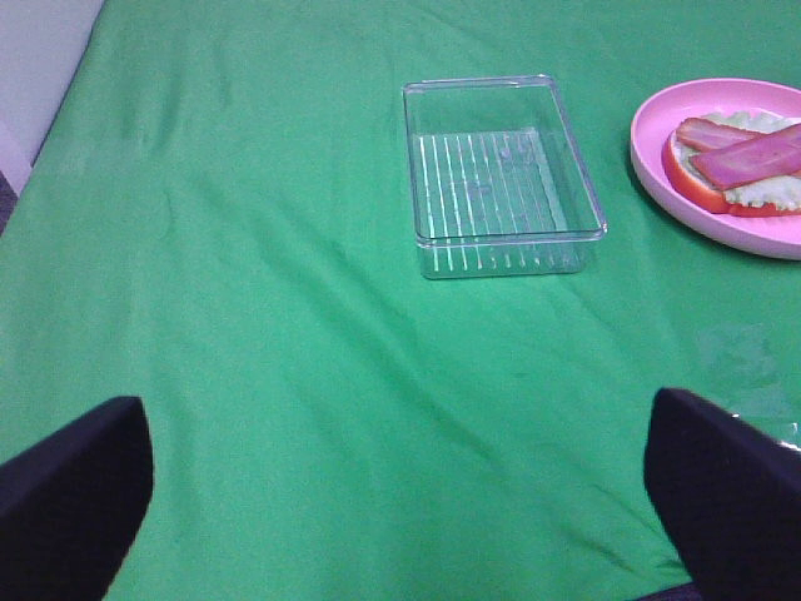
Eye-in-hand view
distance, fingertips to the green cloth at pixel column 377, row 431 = 27.2 centimetres.
